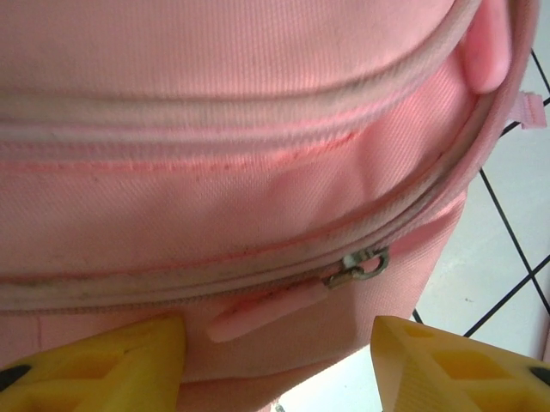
**sideways and vertical correction to aim the gripper at the pink strap located at [528, 109]? Use cm.**
Roughly 19.1cm right and 2.6cm up.

**The pink strap located at [528, 109]: still ahead of the fingertips after they advance 40cm in the direction they face? Write 1 for yes and 0 for no.**
0

